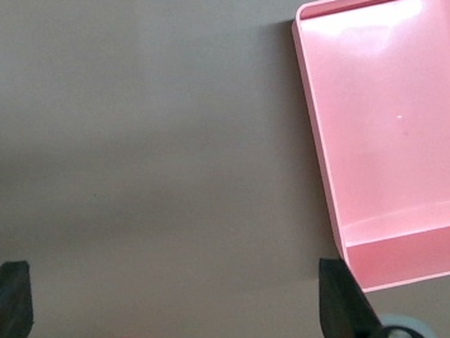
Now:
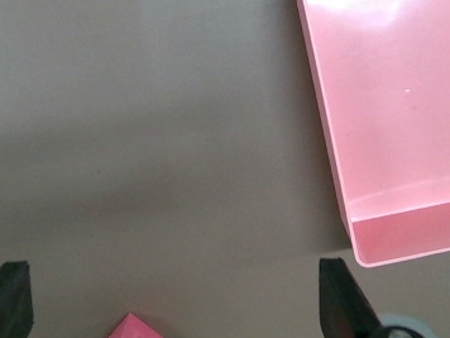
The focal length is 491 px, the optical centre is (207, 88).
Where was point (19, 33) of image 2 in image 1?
[18, 56]
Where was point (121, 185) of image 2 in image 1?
[117, 208]
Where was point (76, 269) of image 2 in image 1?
[69, 293]
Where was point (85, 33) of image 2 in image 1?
[83, 57]
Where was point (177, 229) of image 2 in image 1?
[172, 253]
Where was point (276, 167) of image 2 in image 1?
[270, 191]
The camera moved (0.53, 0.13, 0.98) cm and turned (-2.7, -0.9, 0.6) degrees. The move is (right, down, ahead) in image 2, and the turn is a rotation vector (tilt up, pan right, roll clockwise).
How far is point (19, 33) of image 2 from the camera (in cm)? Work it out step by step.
Match in image 1: (18, 56)
Lens distortion: small
With the camera's turn undone = (18, 56) rotated by (2.7, 0.9, -0.6) degrees = (26, 35)
Shift in x = 26 - 19 = 7 px, too small to triangulate
Depth ≈ 61.7 cm
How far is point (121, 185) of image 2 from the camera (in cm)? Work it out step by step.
Match in image 1: (117, 208)
Lens distortion: small
With the camera's turn undone = (117, 208) rotated by (2.7, 0.9, -0.6) degrees = (127, 184)
Shift in x = 127 - 121 = 6 px, too small to triangulate
Depth ≈ 63.4 cm
